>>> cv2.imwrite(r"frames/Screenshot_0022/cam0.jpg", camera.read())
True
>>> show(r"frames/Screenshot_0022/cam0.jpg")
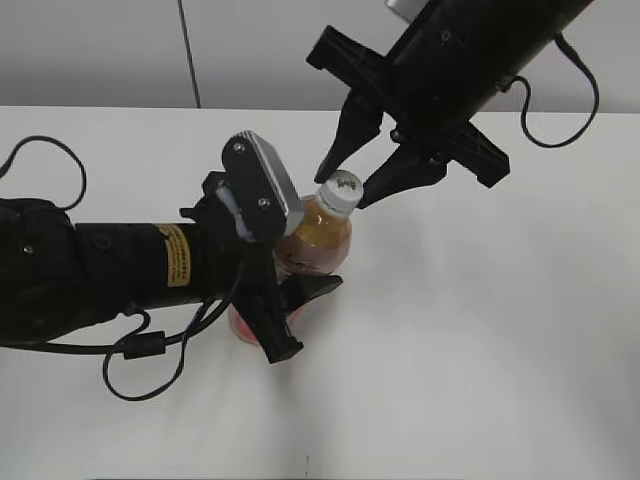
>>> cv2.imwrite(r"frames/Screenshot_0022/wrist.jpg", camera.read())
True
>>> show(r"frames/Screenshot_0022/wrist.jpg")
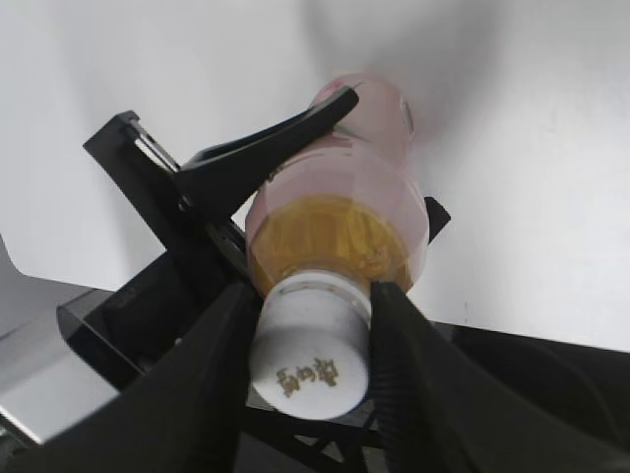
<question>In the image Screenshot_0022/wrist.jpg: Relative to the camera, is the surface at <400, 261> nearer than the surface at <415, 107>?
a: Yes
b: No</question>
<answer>a</answer>
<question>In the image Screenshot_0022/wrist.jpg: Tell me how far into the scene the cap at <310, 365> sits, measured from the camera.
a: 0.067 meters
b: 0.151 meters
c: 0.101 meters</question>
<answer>c</answer>
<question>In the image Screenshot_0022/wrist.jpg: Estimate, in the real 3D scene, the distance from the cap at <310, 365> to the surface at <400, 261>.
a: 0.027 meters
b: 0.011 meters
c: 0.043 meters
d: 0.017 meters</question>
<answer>c</answer>
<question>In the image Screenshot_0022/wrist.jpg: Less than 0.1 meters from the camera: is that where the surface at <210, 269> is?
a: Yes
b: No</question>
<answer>b</answer>
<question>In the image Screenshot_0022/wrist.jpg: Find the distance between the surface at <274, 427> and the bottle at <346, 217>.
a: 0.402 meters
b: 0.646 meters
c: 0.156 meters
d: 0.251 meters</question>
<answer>a</answer>
